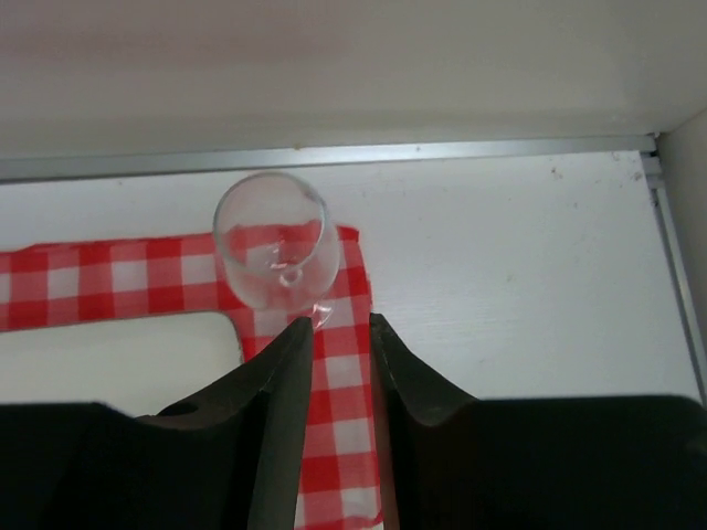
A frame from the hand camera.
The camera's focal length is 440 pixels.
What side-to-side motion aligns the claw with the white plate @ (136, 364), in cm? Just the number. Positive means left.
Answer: 18.9
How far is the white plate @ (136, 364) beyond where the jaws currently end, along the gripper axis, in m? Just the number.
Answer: 0.102
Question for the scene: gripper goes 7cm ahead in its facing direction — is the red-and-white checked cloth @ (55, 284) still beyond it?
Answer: Yep
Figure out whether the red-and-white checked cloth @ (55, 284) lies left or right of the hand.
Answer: left
